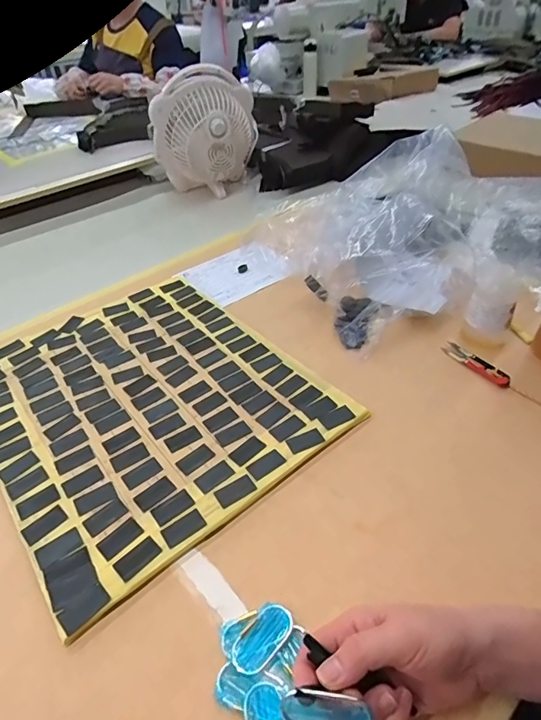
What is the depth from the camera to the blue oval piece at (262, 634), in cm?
37.4
